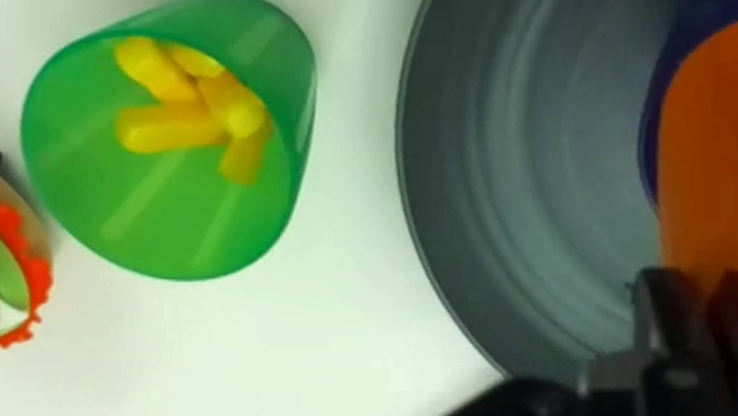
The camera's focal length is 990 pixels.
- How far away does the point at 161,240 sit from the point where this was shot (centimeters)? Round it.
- The point at 161,240 sits about 32 cm away.
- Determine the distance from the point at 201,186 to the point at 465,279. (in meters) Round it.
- Around 0.09 m.
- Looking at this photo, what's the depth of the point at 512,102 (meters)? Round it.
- 0.33 m from the camera.
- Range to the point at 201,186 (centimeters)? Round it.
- Somewhere near 34 cm.
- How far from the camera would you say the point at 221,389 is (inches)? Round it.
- Approximately 17 in.
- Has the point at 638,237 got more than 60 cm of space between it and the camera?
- no
